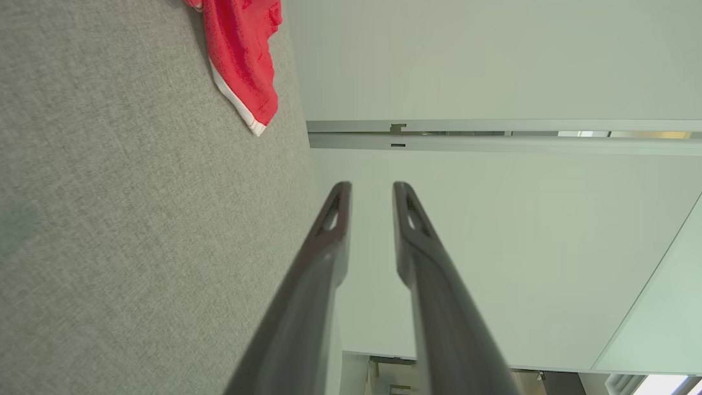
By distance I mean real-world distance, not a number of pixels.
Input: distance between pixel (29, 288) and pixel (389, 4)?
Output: It's about 644mm.
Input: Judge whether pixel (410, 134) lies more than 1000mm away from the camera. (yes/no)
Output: no
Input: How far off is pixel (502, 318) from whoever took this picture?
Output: That's 1082mm.
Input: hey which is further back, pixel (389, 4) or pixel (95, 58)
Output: Pixel (389, 4), I'd say.
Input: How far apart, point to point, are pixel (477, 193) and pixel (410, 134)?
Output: 240mm or so.
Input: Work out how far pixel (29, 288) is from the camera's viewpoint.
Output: The depth is 124mm.
